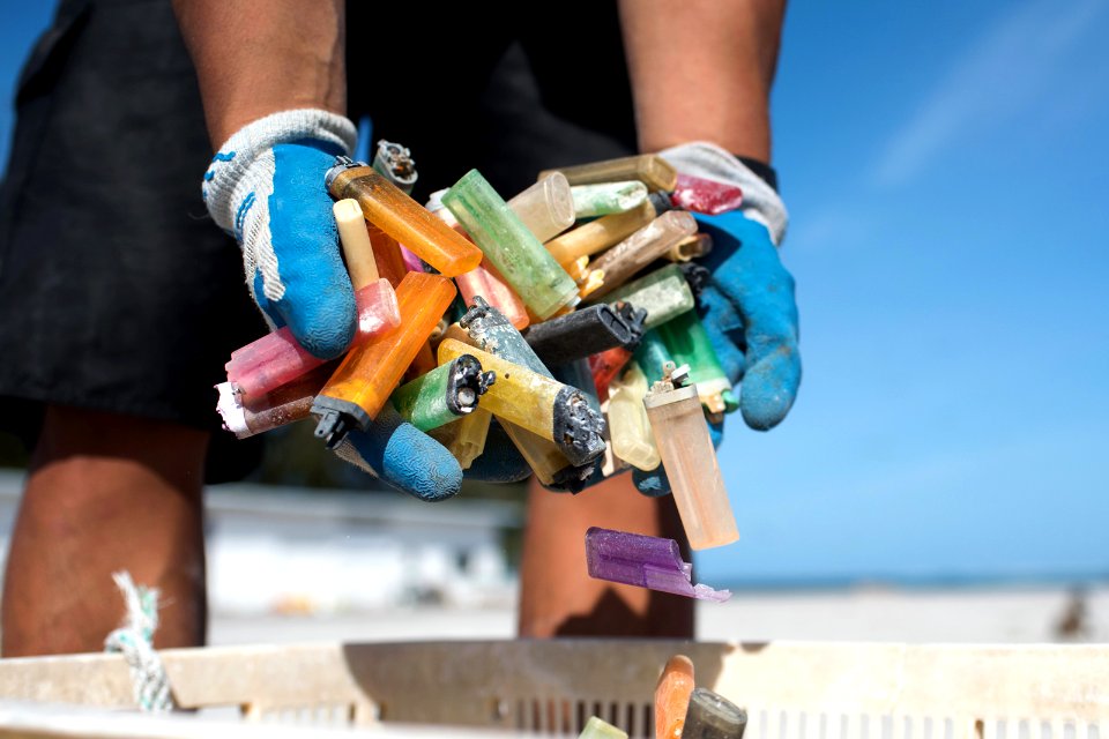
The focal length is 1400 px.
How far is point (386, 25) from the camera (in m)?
0.811
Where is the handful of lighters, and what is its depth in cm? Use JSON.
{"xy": [519, 327], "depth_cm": 57.6}
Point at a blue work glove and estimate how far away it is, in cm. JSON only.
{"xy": [310, 269], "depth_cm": 51.3}
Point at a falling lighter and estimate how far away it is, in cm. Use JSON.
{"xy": [690, 461], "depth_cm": 56.2}
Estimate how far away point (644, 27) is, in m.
0.711
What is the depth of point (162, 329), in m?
0.720
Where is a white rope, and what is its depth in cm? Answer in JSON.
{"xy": [141, 646], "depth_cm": 65.4}
